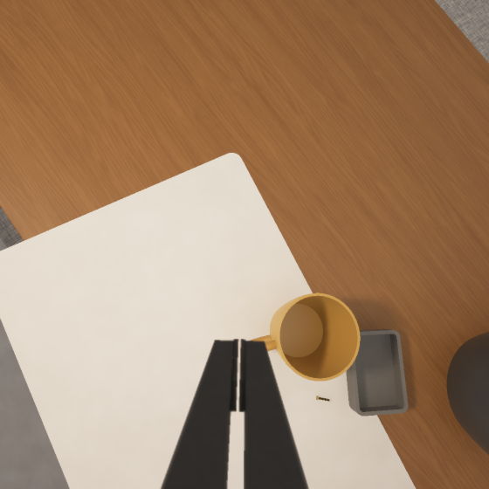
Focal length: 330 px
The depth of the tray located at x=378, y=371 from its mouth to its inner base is 0.017m.
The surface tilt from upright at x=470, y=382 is 9°.
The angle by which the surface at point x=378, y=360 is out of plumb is 90°.
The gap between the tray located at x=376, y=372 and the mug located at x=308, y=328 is 0.026m.
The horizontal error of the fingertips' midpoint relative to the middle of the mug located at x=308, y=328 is 0.111m.
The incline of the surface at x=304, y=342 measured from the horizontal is 0°.
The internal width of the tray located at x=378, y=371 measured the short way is 0.061m.
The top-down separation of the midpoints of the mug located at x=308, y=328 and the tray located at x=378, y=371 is 0.115m.
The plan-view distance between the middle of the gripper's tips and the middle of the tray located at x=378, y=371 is 0.224m.
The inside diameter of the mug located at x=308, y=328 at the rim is 0.087m.
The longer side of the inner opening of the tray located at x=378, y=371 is 0.094m.
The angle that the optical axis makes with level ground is 78°.
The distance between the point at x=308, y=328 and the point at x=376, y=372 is 0.110m.
